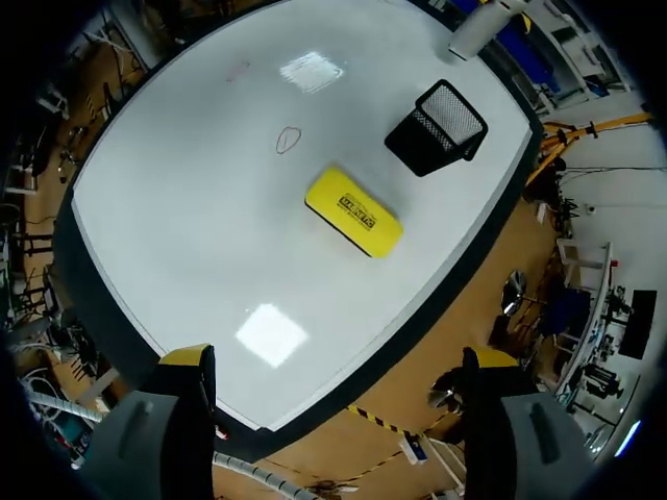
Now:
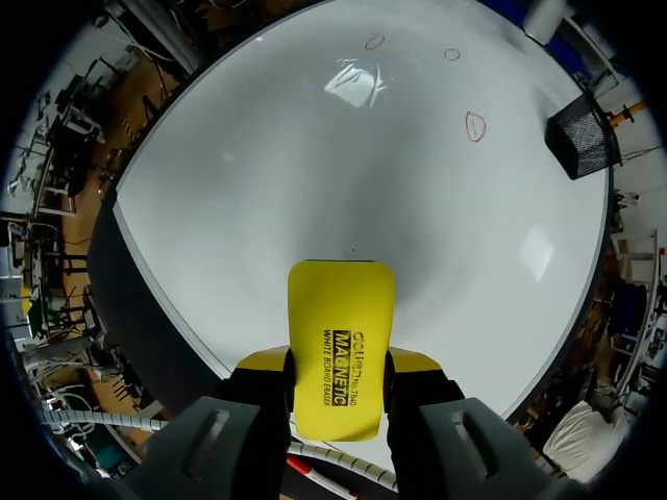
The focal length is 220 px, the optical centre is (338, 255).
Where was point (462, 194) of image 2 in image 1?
[254, 198]
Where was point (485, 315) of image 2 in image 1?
[270, 288]
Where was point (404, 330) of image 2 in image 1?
[211, 289]
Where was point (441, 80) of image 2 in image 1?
[274, 101]
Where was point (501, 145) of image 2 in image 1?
[311, 152]
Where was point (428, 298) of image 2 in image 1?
[224, 270]
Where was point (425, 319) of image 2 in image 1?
[223, 283]
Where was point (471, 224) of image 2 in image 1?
[258, 220]
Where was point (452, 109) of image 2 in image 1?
[270, 128]
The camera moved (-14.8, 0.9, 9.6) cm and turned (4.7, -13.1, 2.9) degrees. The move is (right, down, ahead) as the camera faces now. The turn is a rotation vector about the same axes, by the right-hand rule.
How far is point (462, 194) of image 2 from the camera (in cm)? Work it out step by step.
In image 1: (254, 198)
Lens distortion: too large to triangulate
Estimated depth ~ 16.0 cm
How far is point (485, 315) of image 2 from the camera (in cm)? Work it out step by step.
In image 1: (270, 288)
Lens distortion: too large to triangulate
Estimated depth ~ 15.7 cm
